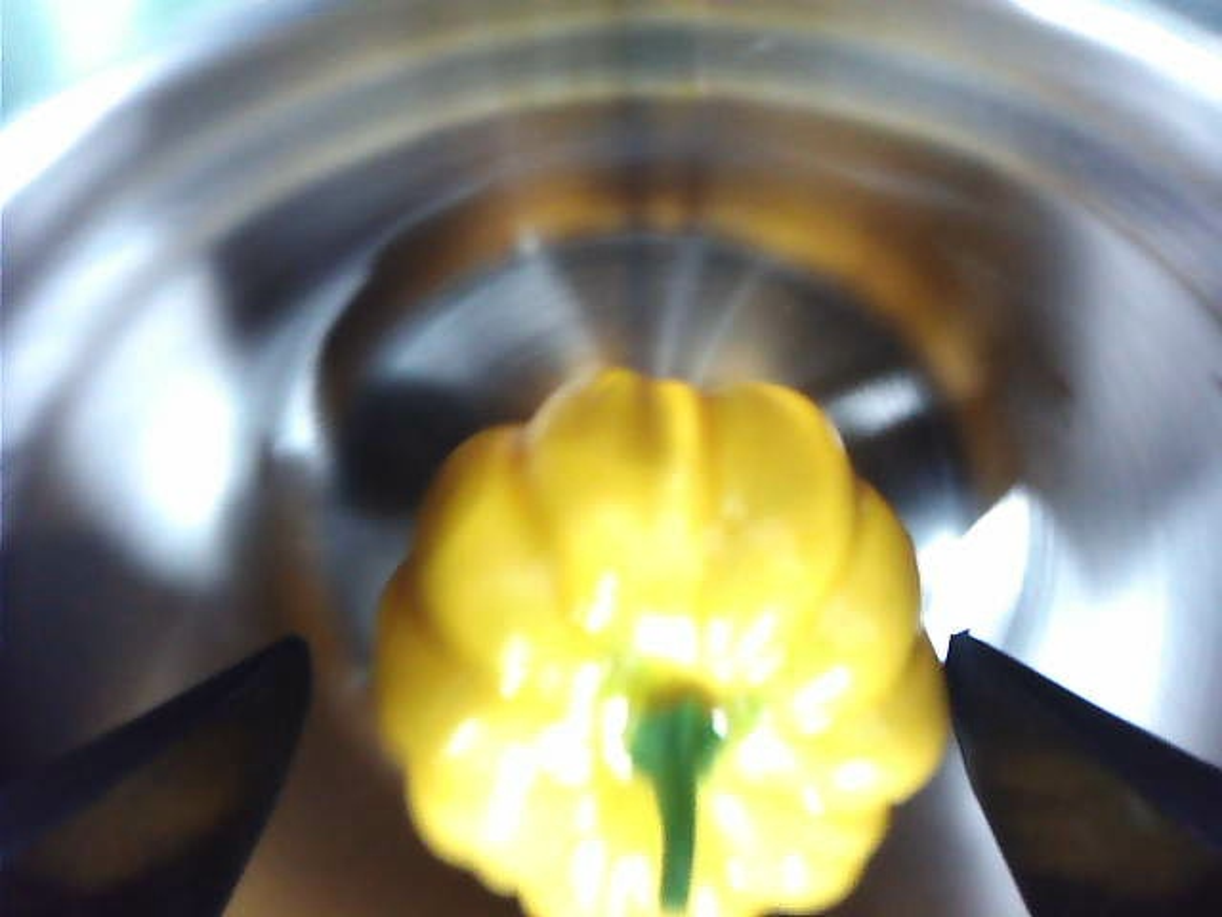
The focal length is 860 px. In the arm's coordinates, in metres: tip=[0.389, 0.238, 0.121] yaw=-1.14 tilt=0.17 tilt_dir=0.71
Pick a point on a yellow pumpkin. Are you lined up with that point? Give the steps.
Yellow pumpkin: at (659, 747)
Spot straight below the gripper: (633, 662)
Error right in the picture ≈ 0.004 m
Error up in the picture ≈ 0.001 m
Picture right, in the arm's axes = (cos(yaw), sin(yaw)) = (cos(-1.14), sin(-1.14)) = (0.418, -0.909)
Picture up, in the arm's axes = (-sin(yaw), cos(yaw)) = (0.909, 0.418)
Move = error right * picture right + error up * picture up = 0.004 * (0.418, -0.909) + 0.001 * (0.909, 0.418) = (0.003, -0.003) m
Goal = tip + move = (0.389, 0.238) + (0.003, -0.003) = (0.392, 0.235) m
Distance to move = sqrt(0.003^2 + (-0.003)^2) = 0.004 m
Lined up (within 0.02 m)? 0.004 < 0.02, so yes
